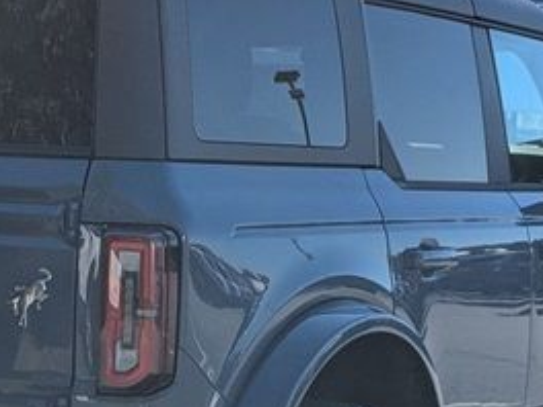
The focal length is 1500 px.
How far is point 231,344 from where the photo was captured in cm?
350

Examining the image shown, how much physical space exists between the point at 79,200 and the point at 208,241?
0.31 meters

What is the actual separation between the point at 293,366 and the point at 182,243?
48 centimetres

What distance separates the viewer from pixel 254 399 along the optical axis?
3.53 metres

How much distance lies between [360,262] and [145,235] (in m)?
0.89

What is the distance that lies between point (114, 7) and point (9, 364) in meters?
0.87

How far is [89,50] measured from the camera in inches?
140

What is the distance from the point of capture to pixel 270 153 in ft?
12.7

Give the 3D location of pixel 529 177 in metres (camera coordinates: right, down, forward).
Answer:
(0.90, -0.09, 5.38)

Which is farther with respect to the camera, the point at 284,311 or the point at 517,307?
the point at 517,307

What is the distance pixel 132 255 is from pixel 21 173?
1.19 feet

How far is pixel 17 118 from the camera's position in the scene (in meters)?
3.60

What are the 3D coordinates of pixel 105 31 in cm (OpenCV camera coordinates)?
(-39, -40, 352)

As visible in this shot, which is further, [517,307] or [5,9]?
[517,307]

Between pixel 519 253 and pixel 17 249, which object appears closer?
pixel 17 249

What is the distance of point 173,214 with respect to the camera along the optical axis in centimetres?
337

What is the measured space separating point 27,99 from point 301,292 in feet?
2.74

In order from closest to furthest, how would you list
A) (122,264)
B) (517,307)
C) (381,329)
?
1. (122,264)
2. (381,329)
3. (517,307)

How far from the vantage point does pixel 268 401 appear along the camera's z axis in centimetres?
355

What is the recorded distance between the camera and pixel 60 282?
3.38 metres

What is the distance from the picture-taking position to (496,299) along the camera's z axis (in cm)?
481

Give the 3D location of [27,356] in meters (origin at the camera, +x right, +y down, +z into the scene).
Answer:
(-0.56, 0.35, 3.41)

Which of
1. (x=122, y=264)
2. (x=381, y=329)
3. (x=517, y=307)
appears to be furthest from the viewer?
(x=517, y=307)
